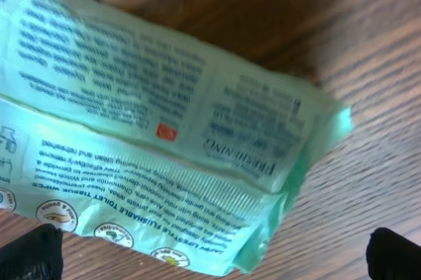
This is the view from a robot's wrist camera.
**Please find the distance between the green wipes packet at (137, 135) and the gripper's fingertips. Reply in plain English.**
The distance separating the green wipes packet at (137, 135) from the fingertips is 1.6 in.

